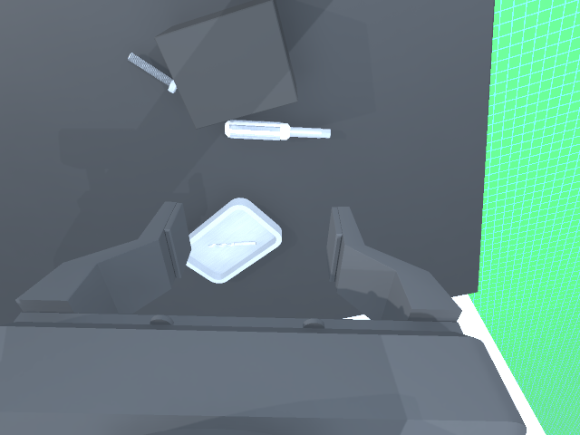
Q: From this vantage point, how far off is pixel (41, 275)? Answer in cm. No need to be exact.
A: 49 cm
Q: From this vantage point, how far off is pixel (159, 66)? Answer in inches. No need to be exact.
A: 13 in
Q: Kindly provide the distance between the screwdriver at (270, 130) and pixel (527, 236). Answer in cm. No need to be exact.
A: 158 cm
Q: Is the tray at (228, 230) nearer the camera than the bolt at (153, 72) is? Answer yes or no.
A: no
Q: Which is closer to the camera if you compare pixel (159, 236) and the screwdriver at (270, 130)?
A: pixel (159, 236)
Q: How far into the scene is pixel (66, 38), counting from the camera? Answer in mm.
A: 303 mm
